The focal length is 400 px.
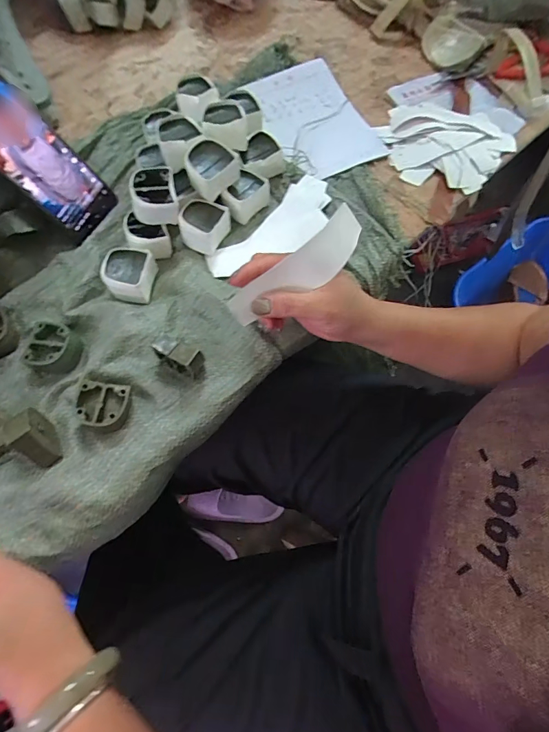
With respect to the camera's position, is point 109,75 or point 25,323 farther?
point 109,75

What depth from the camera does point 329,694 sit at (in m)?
0.374

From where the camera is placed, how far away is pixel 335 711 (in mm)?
368

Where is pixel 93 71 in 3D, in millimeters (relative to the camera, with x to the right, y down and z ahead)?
(-251, -407, 551)

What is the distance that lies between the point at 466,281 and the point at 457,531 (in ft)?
3.296

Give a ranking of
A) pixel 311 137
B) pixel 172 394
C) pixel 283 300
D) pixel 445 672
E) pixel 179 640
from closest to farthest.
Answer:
pixel 445 672 < pixel 283 300 < pixel 172 394 < pixel 179 640 < pixel 311 137

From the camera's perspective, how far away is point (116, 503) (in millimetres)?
340

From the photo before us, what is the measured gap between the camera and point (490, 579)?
20.2 cm

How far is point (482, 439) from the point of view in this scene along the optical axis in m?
0.247

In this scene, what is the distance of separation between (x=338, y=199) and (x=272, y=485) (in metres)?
0.343

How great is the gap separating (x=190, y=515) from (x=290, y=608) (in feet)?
1.932

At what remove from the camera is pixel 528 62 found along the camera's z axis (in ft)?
1.695

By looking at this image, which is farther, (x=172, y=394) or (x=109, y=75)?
(x=109, y=75)

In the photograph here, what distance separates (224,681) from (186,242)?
0.439 meters

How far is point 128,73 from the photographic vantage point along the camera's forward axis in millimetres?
554

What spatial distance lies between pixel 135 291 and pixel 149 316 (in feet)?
0.090

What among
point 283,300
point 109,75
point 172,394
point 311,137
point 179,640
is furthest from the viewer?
point 109,75

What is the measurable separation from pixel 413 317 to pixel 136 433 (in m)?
0.287

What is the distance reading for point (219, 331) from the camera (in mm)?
394

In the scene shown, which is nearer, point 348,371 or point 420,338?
point 420,338

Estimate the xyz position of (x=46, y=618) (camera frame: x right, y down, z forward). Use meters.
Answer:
(-0.150, 0.166, 0.262)

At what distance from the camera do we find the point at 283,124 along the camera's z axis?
1.648 ft

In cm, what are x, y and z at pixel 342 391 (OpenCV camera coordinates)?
(7.8, 2.9, 45.7)
